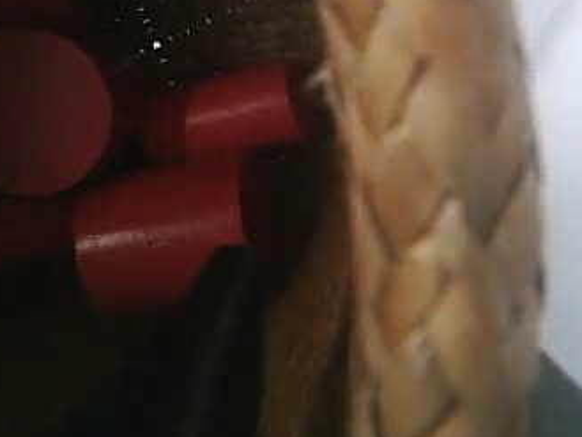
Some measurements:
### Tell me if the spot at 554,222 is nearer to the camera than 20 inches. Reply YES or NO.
YES

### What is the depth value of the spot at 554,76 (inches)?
About 14.0 inches from the camera.

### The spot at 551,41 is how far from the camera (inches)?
Roughly 14.1 inches.

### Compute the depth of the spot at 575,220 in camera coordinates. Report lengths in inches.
I'd estimate 13.4 inches.

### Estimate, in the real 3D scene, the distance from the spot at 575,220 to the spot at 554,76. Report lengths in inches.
Straight line: 2.4 inches.

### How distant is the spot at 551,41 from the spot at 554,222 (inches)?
Looks like 3.1 inches.

